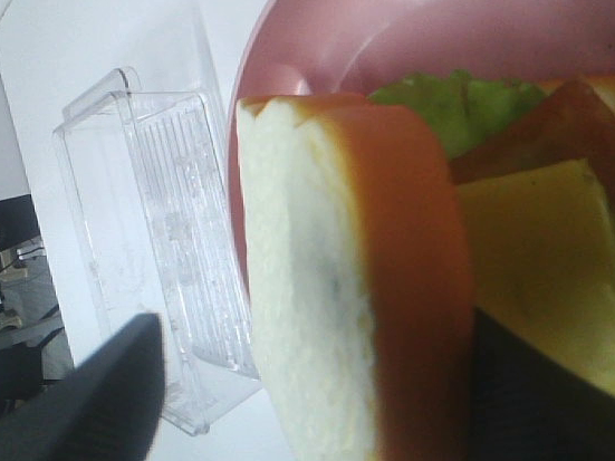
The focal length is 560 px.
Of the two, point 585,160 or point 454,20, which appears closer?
point 585,160

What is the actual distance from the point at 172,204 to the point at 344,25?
0.21m

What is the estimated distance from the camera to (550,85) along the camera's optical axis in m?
0.14

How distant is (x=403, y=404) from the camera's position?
0.311 feet

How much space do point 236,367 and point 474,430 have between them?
26.6 centimetres

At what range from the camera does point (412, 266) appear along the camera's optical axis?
9.3 cm

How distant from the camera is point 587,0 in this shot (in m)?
0.14

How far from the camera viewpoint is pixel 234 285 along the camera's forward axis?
0.33 meters

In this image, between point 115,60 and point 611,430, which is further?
point 115,60

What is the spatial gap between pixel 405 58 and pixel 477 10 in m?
0.03

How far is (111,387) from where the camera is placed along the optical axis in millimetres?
87

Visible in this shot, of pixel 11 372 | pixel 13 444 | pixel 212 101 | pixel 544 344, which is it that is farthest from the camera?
pixel 11 372

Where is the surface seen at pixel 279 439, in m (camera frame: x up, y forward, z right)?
(-0.121, 0.334, -0.017)

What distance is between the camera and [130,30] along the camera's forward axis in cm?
35.7

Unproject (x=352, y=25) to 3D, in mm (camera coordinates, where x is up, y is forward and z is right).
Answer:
(73, 197, 16)

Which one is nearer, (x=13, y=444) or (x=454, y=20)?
(x=13, y=444)

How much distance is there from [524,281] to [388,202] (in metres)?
0.07

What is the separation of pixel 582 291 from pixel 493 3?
8.3cm

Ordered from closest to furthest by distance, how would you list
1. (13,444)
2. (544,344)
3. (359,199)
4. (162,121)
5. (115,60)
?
(13,444)
(359,199)
(544,344)
(162,121)
(115,60)

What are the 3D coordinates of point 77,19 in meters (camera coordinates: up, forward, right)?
(0.164, 0.423, -0.178)

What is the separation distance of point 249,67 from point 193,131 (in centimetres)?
11.5

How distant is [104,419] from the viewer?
8.1cm

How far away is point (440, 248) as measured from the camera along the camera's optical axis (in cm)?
9.5
